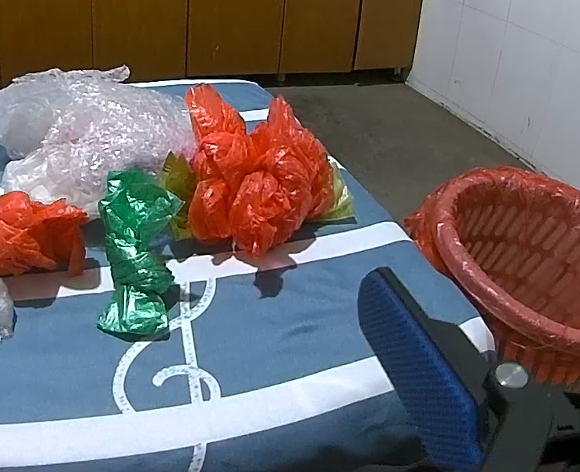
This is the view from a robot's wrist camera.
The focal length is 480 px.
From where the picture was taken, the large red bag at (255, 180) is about 38.2 centimeters away.
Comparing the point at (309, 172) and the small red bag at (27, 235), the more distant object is the point at (309, 172).
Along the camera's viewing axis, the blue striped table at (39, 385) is 25.2 centimeters out.
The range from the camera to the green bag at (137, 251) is 32.4 centimeters.
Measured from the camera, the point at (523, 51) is 167.5 centimeters away.
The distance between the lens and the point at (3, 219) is 29.6 centimeters.
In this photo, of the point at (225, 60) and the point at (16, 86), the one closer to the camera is the point at (16, 86).
